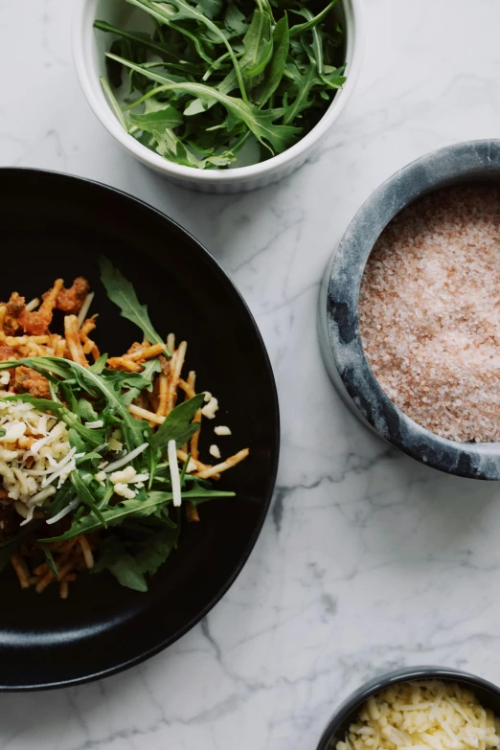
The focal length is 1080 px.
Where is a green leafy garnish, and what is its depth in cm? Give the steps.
Position in the image: (127, 300)
Endpoints: (99, 260), (168, 355)
Apparent size = √((168 − 99)² + (355 − 260)²) = 117 px
Actual size ≈ 5.4 cm
Depth = focal length × actual size ÷ apparent size = 1080 × 5.4 ÷ 117 = 49.8 cm
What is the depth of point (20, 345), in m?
0.478
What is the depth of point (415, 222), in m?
0.479
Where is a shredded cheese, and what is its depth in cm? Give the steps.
Position in the image: (174, 473)
Endpoints: (171, 440), (177, 507)
Apparent size = √((177 − 171)² + (507 − 440)²) = 67 px
Actual size ≈ 3.0 cm
Depth = focal length × actual size ÷ apparent size = 1080 × 3.0 ÷ 67 = 48.4 cm
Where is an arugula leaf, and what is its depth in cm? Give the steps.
Position in the image: (133, 511)
Endpoints: (39, 540), (233, 492)
Apparent size = √((233 − 39)² + (540 − 492)²) = 200 px
Actual size ≈ 8.6 cm
Depth = focal length × actual size ÷ apparent size = 1080 × 8.6 ÷ 200 = 46.4 cm
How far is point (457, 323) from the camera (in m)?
0.470
